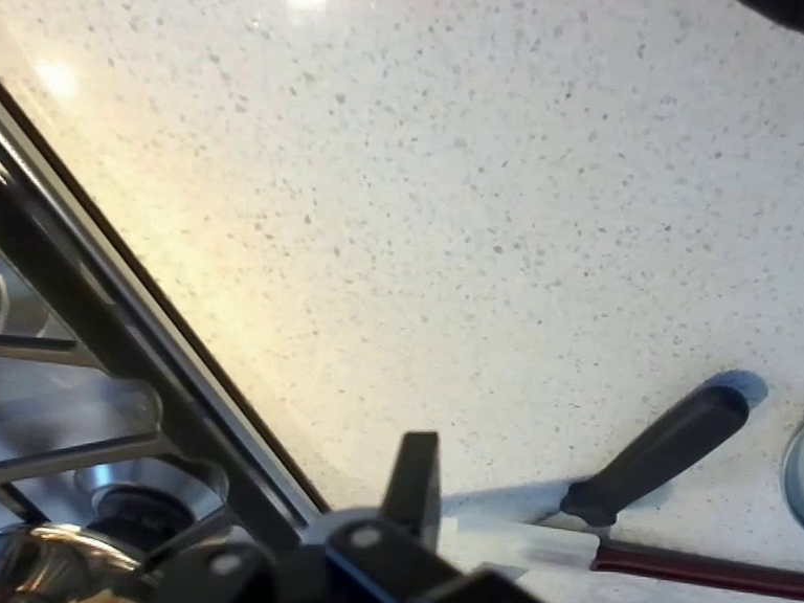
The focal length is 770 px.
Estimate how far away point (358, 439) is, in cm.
44.8
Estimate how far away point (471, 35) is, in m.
0.287
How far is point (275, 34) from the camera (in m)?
0.294
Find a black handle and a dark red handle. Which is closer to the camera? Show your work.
Black handle: pixel (699, 422), depth ≈ 37.9 cm
Dark red handle: pixel (663, 563), depth ≈ 47.7 cm
Comparison: 37.9 < 47.7
Closer: black handle
